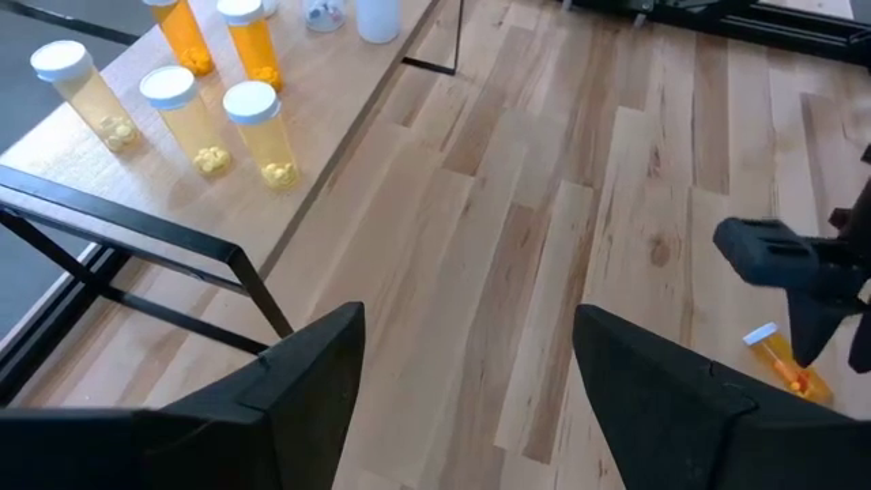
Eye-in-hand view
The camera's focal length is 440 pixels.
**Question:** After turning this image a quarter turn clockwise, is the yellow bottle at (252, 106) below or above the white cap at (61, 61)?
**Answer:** Below

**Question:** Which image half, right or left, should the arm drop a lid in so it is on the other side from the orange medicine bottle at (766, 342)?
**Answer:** Left

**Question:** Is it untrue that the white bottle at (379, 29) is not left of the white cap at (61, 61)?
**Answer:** No

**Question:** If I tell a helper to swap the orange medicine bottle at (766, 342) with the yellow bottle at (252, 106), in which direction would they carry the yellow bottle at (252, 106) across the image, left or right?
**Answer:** Right

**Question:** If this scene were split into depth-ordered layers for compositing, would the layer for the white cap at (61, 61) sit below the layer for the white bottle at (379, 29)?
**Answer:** No

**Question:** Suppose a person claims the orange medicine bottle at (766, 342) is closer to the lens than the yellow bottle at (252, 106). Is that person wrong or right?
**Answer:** Wrong

